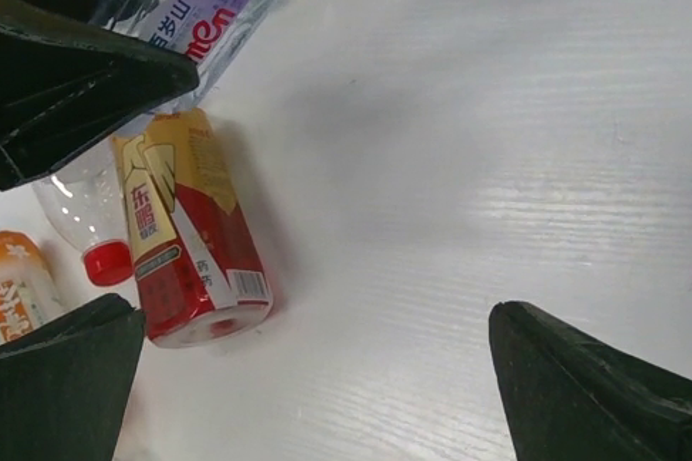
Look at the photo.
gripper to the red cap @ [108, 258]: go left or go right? Left
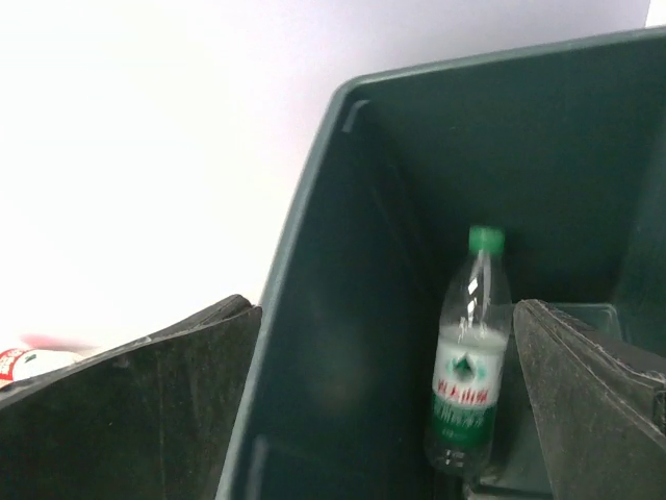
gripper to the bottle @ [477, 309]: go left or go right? Right
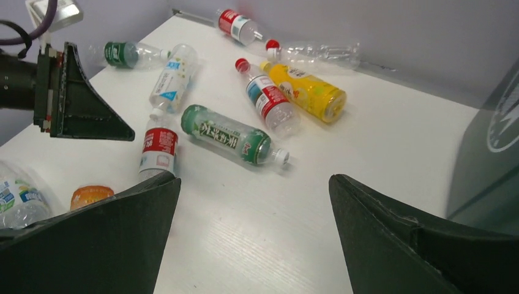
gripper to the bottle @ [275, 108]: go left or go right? Right
